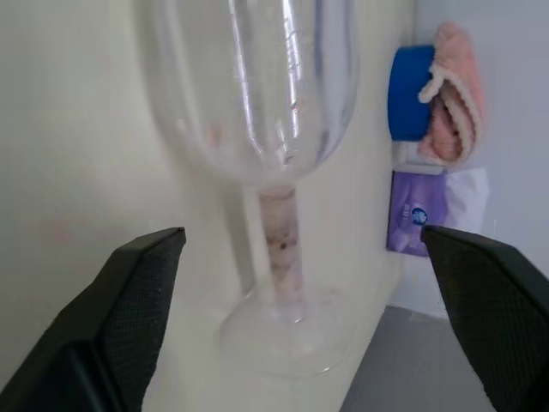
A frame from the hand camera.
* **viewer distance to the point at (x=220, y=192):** 15.0 cm
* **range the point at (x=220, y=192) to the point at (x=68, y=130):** 6.7 cm
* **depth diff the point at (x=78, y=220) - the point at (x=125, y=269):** 3.2 cm
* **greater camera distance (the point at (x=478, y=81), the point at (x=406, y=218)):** the point at (x=406, y=218)
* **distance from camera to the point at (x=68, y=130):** 9.5 cm
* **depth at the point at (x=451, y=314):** 8.6 cm
